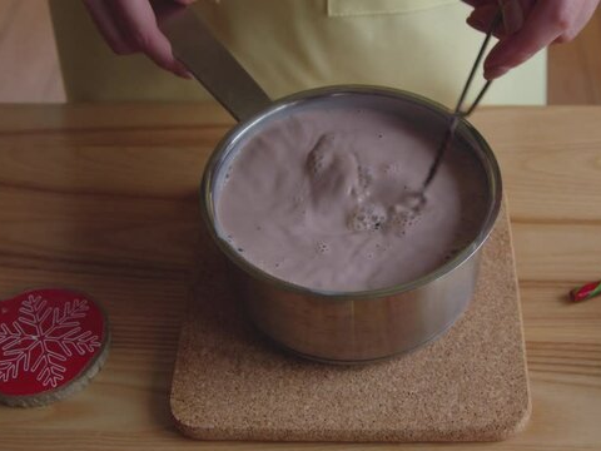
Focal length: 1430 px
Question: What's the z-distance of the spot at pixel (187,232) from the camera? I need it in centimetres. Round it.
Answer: ~87 centimetres.

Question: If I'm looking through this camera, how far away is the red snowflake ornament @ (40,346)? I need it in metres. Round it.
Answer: ~0.80 metres.

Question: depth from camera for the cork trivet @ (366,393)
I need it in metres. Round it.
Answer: ~0.77 metres.

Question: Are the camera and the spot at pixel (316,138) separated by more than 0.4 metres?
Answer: Yep.

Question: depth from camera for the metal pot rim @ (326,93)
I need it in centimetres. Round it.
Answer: ~83 centimetres.

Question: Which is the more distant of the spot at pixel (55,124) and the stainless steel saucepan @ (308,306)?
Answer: The spot at pixel (55,124).

